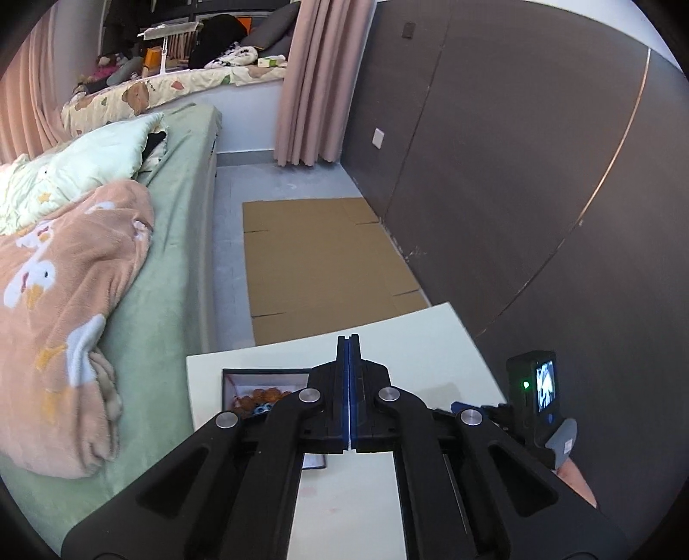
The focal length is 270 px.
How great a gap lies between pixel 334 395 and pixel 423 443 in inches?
1.34

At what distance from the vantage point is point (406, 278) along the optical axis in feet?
3.728

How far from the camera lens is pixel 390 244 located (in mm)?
1266

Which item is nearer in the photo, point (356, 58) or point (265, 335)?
point (265, 335)

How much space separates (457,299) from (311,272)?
22.76 inches

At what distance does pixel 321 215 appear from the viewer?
132.0 centimetres

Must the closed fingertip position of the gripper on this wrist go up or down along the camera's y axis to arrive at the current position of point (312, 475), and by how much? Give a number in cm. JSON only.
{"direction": "down", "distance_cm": 20.2}

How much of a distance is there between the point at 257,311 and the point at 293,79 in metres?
1.189

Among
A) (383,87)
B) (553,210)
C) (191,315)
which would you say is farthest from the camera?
(383,87)

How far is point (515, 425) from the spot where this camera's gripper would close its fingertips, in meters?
0.194

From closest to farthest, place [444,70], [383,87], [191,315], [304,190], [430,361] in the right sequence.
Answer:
[430,361] < [191,315] < [444,70] < [383,87] < [304,190]

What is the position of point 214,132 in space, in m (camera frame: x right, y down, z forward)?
(-0.640, -0.707, 1.052)

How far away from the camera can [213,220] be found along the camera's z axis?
3.776ft

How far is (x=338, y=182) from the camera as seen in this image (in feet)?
5.203

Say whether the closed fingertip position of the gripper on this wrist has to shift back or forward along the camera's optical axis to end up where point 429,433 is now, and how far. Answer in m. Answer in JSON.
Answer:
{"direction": "back", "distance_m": 0.072}

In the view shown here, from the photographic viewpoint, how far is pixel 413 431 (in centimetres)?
6.1

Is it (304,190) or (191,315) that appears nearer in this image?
(191,315)

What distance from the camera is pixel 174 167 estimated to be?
61.9 cm

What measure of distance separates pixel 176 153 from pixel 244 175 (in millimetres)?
807

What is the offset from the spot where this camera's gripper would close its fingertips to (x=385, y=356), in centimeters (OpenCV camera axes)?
(6.1, 8.4, 24.9)

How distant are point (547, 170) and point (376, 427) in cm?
75.5

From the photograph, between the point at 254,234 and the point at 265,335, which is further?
the point at 254,234

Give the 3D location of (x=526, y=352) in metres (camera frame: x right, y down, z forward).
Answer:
(0.545, 0.227, 0.638)

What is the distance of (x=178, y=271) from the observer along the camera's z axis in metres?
0.418

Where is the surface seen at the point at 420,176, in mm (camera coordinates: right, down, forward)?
(314, -413, 1014)

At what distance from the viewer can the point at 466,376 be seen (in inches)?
14.70

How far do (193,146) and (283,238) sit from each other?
0.571 m
